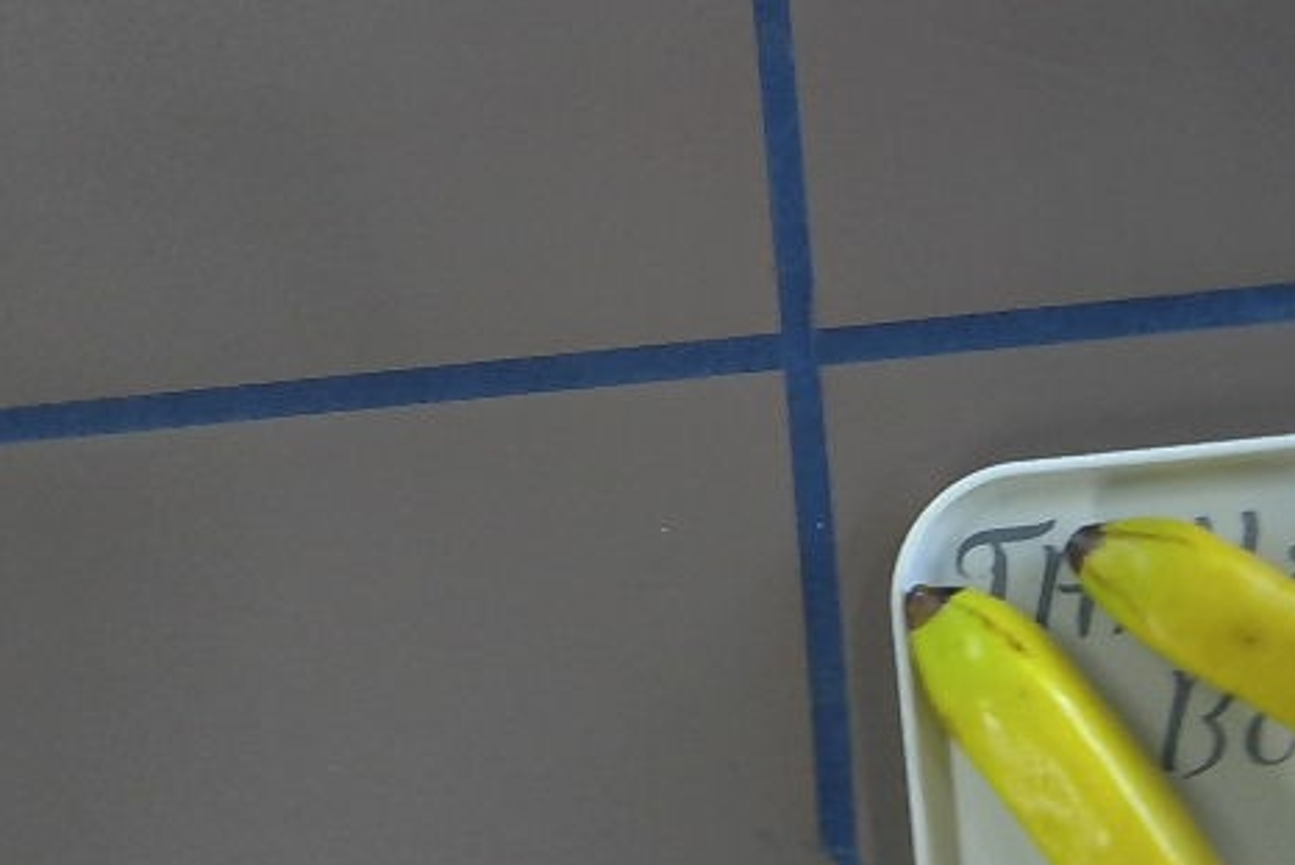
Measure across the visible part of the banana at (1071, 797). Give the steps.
Real size ≈ 3.4 cm
Edges: (1026, 829), (1142, 748)
Apparent size = √((1142 − 1026)² + (829 − 748)²) = 141 px
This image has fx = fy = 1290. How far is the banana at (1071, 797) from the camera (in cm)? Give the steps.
Depth = focal length × real size ÷ apparent size = 1290 × 3.4 ÷ 141 = 31.1 cm
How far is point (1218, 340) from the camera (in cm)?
33.9
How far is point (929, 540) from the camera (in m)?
0.335
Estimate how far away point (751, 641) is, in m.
0.346
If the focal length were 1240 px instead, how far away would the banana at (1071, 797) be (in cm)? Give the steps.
Depth = focal length × real size ÷ apparent size = 1240 × 3.4 ÷ 141 = 29.9 cm
